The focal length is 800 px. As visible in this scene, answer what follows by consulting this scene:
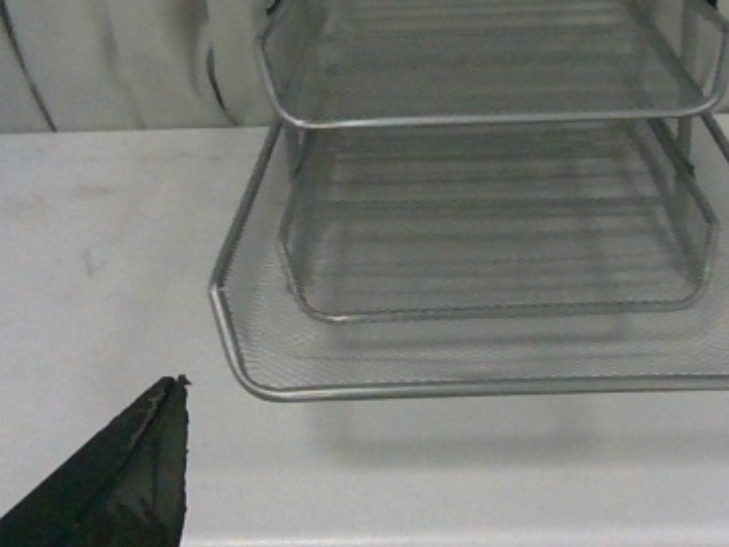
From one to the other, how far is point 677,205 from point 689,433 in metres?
0.20

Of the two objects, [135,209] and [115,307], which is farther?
[135,209]

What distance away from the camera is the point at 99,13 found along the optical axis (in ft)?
2.23

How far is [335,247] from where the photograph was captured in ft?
1.96

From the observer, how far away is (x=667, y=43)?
1.683 feet

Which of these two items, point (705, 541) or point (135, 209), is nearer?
point (705, 541)

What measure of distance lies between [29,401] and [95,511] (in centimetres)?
45.3

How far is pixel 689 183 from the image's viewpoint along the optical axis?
1.533 ft

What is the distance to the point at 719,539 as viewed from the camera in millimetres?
379

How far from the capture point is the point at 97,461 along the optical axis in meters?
0.09

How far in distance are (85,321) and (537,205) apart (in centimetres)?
33.9

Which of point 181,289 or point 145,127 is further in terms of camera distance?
point 145,127

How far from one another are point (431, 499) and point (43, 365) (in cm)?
26.4

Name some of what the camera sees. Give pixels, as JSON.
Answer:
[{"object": "rack", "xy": [495, 119]}]

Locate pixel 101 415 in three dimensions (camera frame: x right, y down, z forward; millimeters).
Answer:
(-152, 82, 482)

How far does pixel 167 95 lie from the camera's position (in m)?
0.73

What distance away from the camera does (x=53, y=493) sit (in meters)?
0.08

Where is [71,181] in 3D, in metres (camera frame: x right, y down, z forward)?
(-0.256, -0.082, 0.710)
